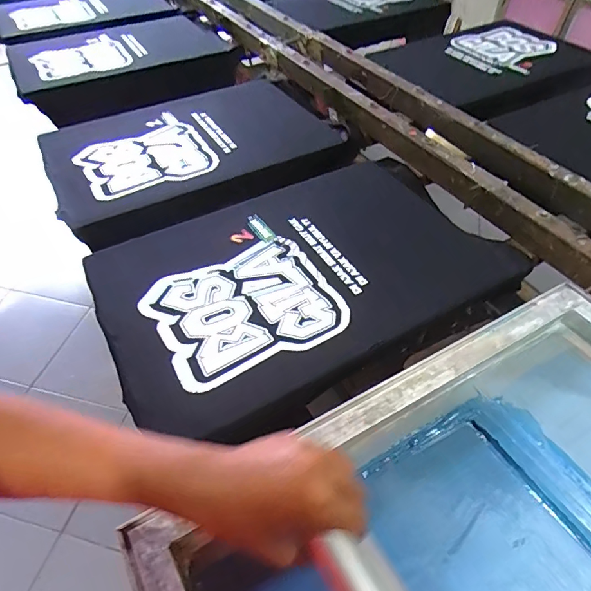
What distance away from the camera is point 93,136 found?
3.486 feet

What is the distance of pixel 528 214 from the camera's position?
748 mm

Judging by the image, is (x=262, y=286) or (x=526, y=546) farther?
(x=262, y=286)

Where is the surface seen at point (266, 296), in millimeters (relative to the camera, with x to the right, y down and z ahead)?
(-44, 1, 676)

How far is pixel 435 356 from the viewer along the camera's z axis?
1.887 feet

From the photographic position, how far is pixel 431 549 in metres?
0.448

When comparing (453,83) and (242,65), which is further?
(242,65)

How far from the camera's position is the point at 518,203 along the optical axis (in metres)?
0.763

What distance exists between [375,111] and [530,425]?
0.751 meters

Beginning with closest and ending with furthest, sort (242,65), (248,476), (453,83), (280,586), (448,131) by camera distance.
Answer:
(248,476), (280,586), (448,131), (453,83), (242,65)

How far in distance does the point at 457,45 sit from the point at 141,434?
4.648ft

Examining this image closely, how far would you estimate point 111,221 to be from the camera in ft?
2.630

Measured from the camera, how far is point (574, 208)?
81.5 cm

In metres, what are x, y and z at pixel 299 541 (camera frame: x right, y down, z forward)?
(0.003, 0.165, 0.297)

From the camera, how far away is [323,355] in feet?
1.988

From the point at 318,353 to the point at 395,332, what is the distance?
11.6cm

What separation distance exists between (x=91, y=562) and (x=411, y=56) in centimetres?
179.0

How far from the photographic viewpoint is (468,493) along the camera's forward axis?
48.4 centimetres

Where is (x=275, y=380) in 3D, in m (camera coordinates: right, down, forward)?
(-0.027, 0.113, 0.582)

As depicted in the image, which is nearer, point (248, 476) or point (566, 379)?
point (248, 476)

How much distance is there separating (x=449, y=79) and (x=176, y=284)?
1026mm

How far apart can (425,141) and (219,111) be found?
53.2 centimetres

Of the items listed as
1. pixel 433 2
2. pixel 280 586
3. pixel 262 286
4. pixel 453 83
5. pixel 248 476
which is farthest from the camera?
pixel 433 2
